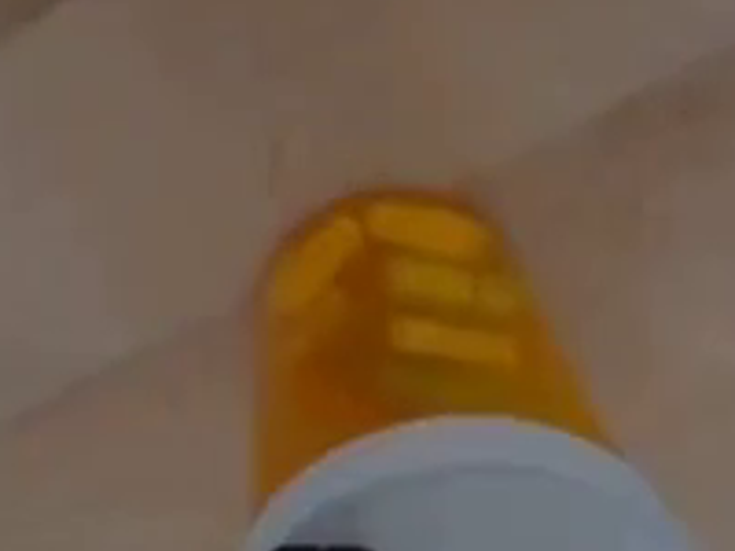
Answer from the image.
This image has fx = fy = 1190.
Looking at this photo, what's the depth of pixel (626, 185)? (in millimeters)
Somewhere near 166 millimeters.
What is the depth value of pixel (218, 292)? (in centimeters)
Pixel (218, 292) sits about 16.7 centimeters away.
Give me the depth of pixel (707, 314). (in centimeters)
Maybe 17.6 centimeters.
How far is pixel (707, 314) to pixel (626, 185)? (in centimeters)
Roughly 2.5 centimeters.
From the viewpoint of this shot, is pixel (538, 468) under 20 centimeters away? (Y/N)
Y
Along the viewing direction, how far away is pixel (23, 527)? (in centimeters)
Looks like 18.2 centimeters.
